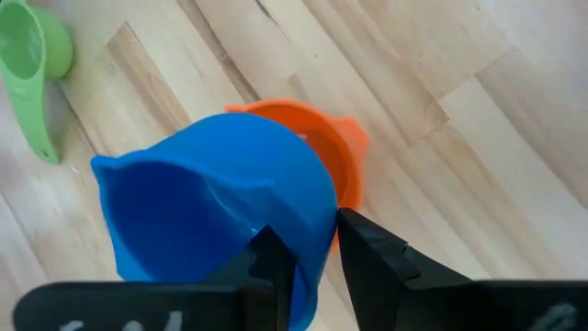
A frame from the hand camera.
Which piece, left or right, would the green measuring cup at (35, 40) land in if the picture were sliced top to bottom at a point between the blue cup at (233, 177) and the green measuring cup at (35, 40)? Left
Would `dist(the blue cup at (233, 177)) < dist(the green measuring cup at (35, 40))` evaluate to true, with dist measured from the camera? Yes
To shift the view from the blue cup at (233, 177) toward the green measuring cup at (35, 40), should the camera pan right or left? Left
If a flash went off at the camera, which object would its light reach last, the blue cup at (233, 177) or the green measuring cup at (35, 40)? The green measuring cup
